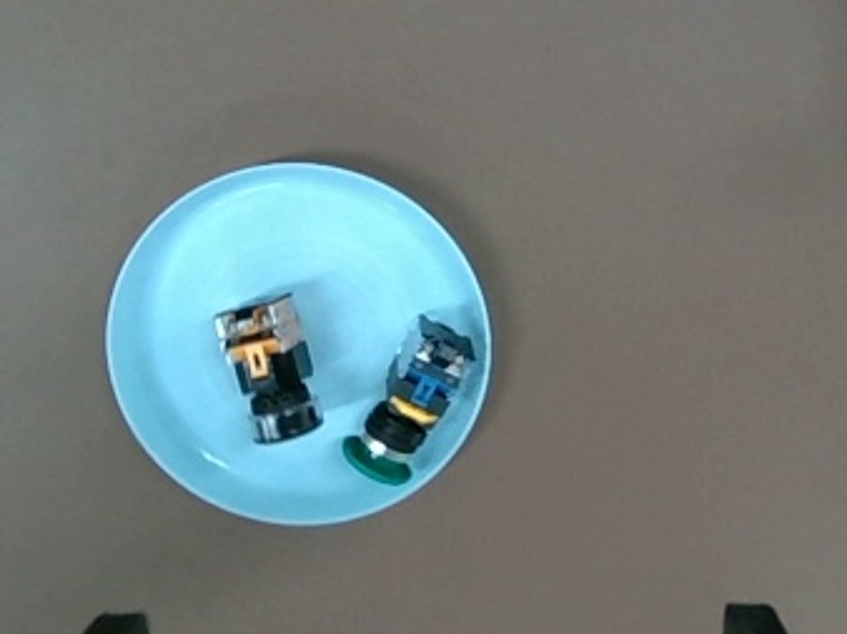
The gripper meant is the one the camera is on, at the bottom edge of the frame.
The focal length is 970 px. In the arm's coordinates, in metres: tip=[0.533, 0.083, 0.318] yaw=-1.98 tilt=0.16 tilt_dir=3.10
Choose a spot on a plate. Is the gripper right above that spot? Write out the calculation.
Plate: pixel (171, 379)
Spot straight below the gripper: (442, 241)
Offset right in the image: about -0.140 m
Offset up in the image: about -0.070 m
Image right, in the arm's axes = (cos(yaw), sin(yaw)) = (cos(-1.98), sin(-1.98)) = (-0.398, -0.917)
Image up, in the arm's axes = (-sin(yaw), cos(yaw)) = (0.917, -0.398)
Move = offset right * image right + offset up * image up = -0.140 * (-0.398, -0.917) + (-0.070) * (0.917, -0.398) = (-0.008, 0.156) m
New position = tip + move = (0.533, 0.083) + (-0.008, 0.156) = (0.525, 0.239) m
Length of the move = sqrt((-0.008)^2 + 0.156^2) = 0.156 m
Lined up (within 0.02 m)? 0.156 >= 0.02, so no
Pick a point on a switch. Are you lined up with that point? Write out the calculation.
Switch: pixel (269, 367)
Spot straight below the gripper: (442, 241)
Offset right in the image: about -0.083 m
Offset up in the image: about -0.053 m
Image right, in the arm's axes = (cos(yaw), sin(yaw)) = (cos(-1.98), sin(-1.98)) = (-0.398, -0.917)
Image up, in the arm's axes = (-sin(yaw), cos(yaw)) = (0.917, -0.398)
Move = offset right * image right + offset up * image up = -0.083 * (-0.398, -0.917) + (-0.053) * (0.917, -0.398) = (-0.016, 0.097) m
New position = tip + move = (0.533, 0.083) + (-0.016, 0.097) = (0.517, 0.180) m
Length of the move = sqrt((-0.016)^2 + 0.097^2) = 0.098 m
Lined up (within 0.02 m)? 0.098 >= 0.02, so no
